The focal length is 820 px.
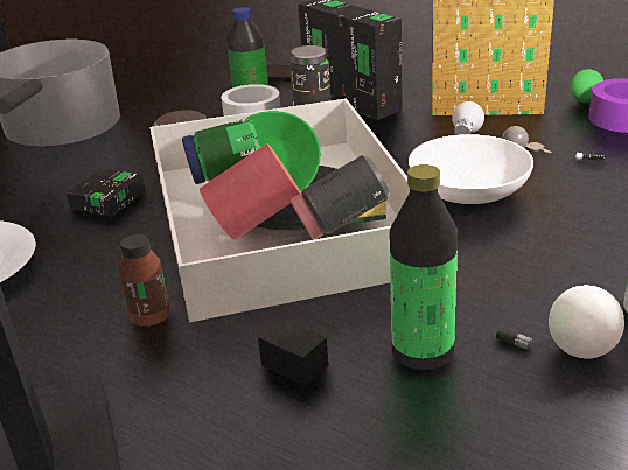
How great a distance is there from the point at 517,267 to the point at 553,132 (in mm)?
410

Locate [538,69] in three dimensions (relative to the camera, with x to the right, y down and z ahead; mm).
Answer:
(366, -270, 1333)

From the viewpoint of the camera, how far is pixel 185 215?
1143 mm

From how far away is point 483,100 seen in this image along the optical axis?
137.2 cm

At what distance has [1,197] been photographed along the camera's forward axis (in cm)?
123.0

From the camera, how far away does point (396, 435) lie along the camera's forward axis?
2.477 feet

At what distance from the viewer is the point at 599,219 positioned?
1.066 m

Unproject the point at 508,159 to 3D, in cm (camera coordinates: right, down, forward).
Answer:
(28.0, -11.0, 117.8)

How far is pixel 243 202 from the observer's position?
3.288 ft

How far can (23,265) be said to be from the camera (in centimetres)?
102.9

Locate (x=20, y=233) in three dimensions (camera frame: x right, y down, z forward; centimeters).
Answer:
(-38.4, -0.1, 110.2)

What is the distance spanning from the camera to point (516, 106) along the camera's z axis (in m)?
1.370

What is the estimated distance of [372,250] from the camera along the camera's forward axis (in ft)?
3.097

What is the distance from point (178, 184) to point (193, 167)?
0.134 metres

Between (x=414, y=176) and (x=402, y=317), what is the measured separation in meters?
0.150
